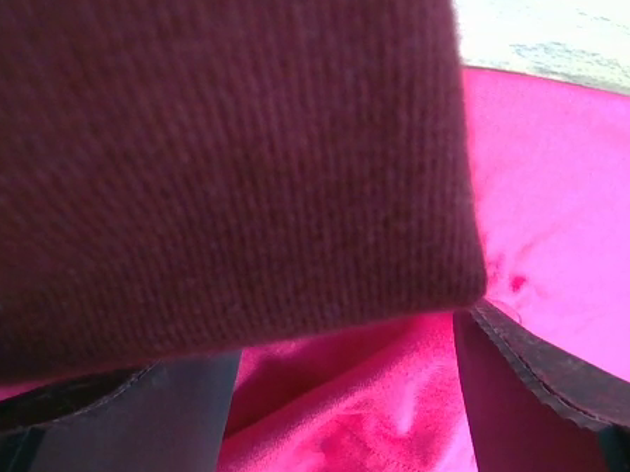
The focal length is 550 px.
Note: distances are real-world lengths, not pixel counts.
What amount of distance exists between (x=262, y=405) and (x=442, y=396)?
0.218 ft

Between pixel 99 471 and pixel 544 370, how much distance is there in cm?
6.8

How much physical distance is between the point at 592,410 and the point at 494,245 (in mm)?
136

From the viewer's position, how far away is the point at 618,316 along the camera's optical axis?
26.4 centimetres

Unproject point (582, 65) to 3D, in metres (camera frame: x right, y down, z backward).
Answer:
(0.092, -0.059, -0.180)

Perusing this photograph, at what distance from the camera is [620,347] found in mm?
283

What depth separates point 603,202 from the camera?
0.22m

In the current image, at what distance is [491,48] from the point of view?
159 millimetres

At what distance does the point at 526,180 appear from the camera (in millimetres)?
193

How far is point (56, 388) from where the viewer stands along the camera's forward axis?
0.290 ft

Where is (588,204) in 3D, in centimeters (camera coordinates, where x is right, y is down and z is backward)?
(11.2, -1.3, -21.5)

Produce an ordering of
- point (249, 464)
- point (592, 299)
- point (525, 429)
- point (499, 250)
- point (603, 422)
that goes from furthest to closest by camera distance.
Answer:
point (592, 299) → point (499, 250) → point (249, 464) → point (525, 429) → point (603, 422)

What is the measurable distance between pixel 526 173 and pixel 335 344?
0.298ft

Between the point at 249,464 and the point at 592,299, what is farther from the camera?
the point at 592,299

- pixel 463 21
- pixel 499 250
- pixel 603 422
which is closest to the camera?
pixel 603 422

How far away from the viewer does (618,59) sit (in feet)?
0.61

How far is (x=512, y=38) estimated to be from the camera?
161 mm

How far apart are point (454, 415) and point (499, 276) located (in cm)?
5.5

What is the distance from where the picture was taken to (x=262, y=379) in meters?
0.17

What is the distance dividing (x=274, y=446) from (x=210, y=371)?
5.9 centimetres

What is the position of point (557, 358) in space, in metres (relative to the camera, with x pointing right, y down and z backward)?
(0.042, 0.021, -0.091)

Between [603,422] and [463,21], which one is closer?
[603,422]

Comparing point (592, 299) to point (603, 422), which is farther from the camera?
point (592, 299)
